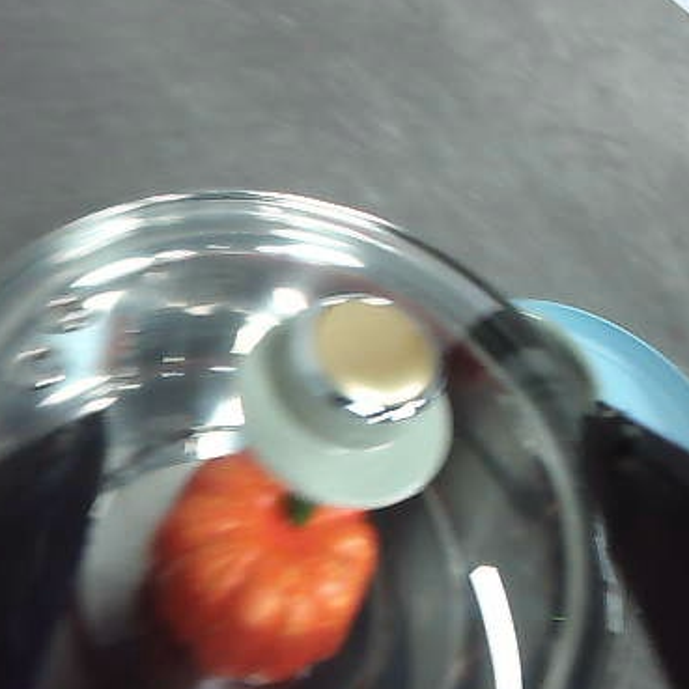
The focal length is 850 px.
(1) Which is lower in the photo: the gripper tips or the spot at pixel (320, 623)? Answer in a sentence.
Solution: The spot at pixel (320, 623) is lower in the photo.
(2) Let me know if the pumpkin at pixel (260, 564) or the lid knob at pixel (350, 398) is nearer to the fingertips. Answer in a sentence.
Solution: Comparing distances from the fingertips to the pumpkin at pixel (260, 564) and to the lid knob at pixel (350, 398), the shorter one belongs to the lid knob.
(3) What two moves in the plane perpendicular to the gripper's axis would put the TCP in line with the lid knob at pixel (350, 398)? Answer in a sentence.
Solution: Aligning the claw with the lid knob at pixel (350, 398) in the gripper's frame takes 1 mm right and 44 mm down.
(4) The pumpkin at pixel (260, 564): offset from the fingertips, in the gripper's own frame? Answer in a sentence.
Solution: Using the gripper's own axes, the move from the fingertips to the pumpkin at pixel (260, 564) is 28 mm left, 114 mm down and 106 mm forward.
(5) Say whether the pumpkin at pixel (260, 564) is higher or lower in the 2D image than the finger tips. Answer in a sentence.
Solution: In the 2D image, the pumpkin at pixel (260, 564) appears lower than the finger tips.
